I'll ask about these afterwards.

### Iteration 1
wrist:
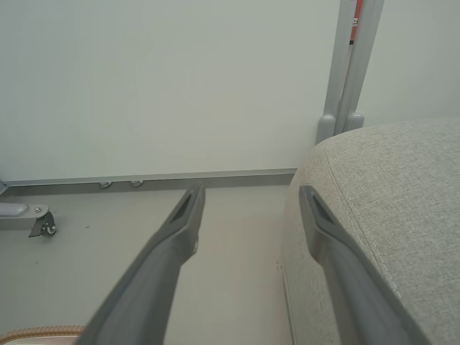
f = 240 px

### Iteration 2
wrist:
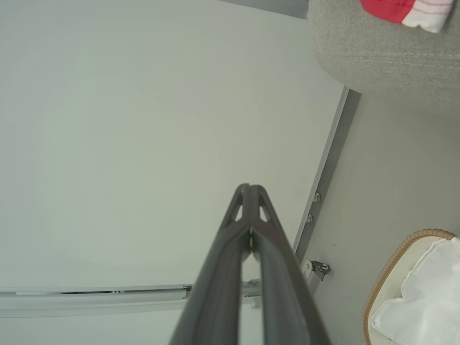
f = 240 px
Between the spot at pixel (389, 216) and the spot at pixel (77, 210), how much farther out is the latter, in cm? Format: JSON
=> {"result_cm": 16.4}
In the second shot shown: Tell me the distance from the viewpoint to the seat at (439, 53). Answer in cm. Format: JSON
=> {"result_cm": 14.9}
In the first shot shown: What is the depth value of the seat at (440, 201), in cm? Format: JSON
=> {"result_cm": 17.3}
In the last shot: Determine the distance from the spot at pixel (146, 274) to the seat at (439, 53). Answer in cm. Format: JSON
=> {"result_cm": 98.2}
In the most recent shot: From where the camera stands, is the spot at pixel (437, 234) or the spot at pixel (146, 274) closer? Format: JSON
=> {"result": "spot at pixel (437, 234)"}
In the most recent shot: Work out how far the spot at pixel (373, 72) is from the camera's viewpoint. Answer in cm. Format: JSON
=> {"result_cm": 23.4}
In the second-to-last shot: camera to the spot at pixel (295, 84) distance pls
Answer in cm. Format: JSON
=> {"result_cm": 50.2}
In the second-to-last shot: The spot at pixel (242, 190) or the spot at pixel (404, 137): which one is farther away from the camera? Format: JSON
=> {"result": "spot at pixel (242, 190)"}
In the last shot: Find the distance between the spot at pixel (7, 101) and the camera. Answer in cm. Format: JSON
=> {"result_cm": 56.2}
